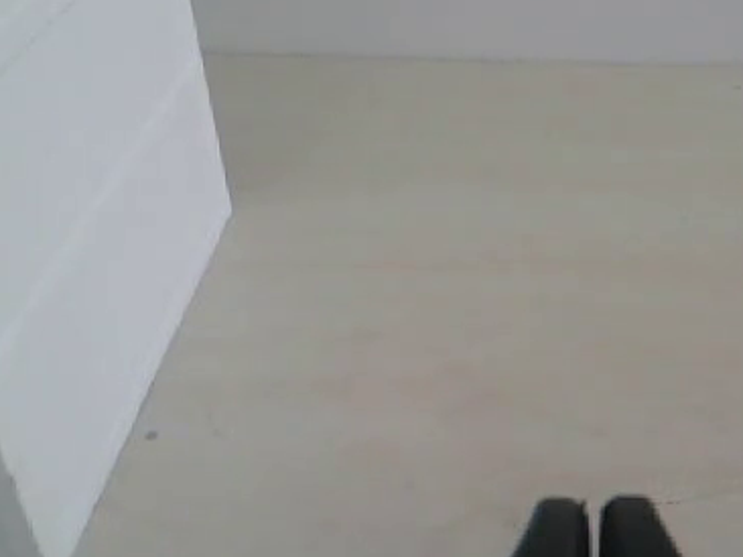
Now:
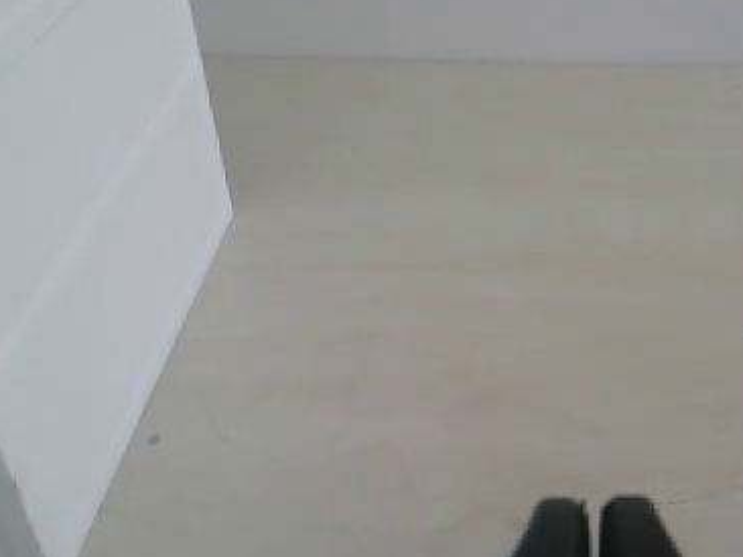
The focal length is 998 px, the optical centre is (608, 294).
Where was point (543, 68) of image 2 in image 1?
[542, 67]
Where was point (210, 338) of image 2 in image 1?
[208, 335]
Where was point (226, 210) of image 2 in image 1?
[225, 207]
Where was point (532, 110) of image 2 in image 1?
[532, 110]
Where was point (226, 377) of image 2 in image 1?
[224, 374]
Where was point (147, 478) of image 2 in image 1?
[144, 475]
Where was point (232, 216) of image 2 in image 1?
[231, 213]
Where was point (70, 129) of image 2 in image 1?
[69, 124]
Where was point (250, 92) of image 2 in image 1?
[249, 89]
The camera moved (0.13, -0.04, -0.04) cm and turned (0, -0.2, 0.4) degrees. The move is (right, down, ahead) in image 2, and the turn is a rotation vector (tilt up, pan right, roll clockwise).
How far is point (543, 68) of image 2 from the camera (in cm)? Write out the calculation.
Same point in image 1: (542, 67)
Lens distortion: small
Without the rotation = (542, 67) rotated by (0, 0.2, -0.4) degrees = (544, 68)
Disparity in x = 544 - 543 = 1 px, too small to triangulate
Depth by eye ≈ 65.8 cm
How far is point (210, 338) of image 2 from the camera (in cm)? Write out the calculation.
Same point in image 1: (208, 335)
Lens distortion: small
Without the rotation = (208, 335) rotated by (0, 0.2, -0.4) degrees = (212, 338)
Disparity in x = 212 - 210 = 2 px, too small to triangulate
Depth by eye ≈ 41.5 cm
